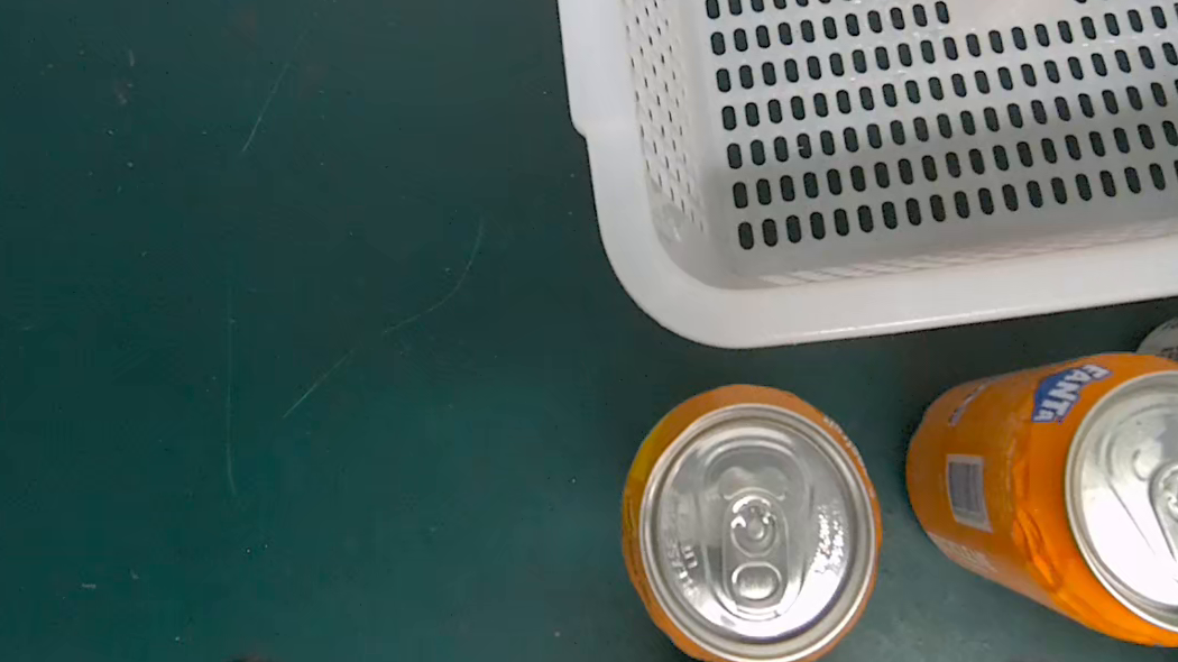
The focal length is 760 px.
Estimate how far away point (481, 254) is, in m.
0.309
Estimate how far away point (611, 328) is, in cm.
30.0
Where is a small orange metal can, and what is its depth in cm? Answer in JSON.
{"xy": [753, 525], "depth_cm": 17.4}
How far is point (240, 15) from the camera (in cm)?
33.9
